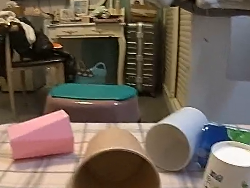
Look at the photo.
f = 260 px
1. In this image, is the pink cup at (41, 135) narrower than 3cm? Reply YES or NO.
NO.
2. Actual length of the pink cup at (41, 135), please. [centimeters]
9.7cm.
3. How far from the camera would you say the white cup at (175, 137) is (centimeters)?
34.8cm.
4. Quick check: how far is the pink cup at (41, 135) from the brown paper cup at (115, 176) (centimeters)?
13.2cm.
